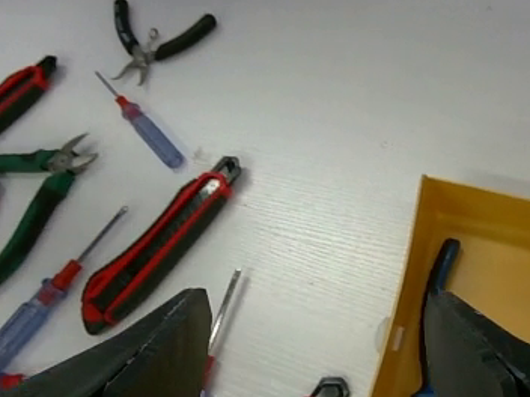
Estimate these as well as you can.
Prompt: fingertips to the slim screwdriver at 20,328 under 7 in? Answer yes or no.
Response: no

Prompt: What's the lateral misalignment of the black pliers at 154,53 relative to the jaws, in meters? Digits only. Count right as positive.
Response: -0.134

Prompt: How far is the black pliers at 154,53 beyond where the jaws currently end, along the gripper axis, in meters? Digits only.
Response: 0.342

